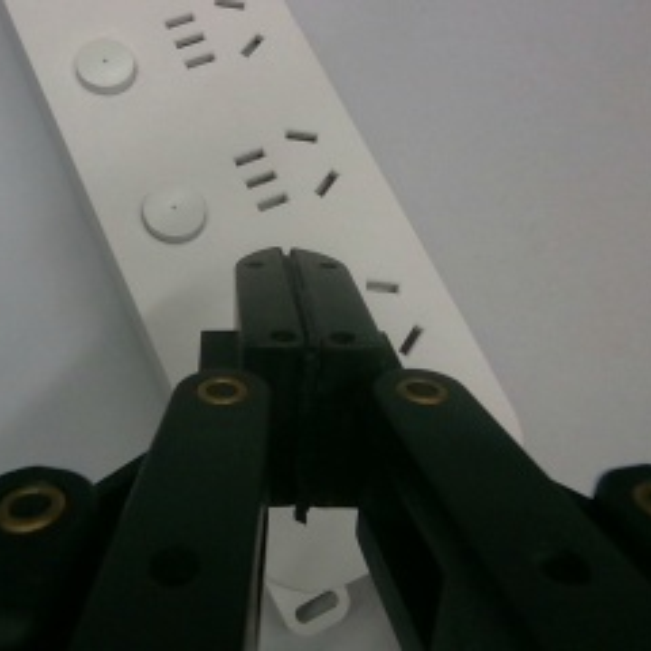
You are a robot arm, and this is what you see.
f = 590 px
Is the button seen at 172,212 less or more of a hazard to an arm working on the left side of the view than to one on the right?
=> More.
If the goal is to get the button seen at 172,212 farther from the photo's vertical midline, should I tap its left or right side?
=> Right.
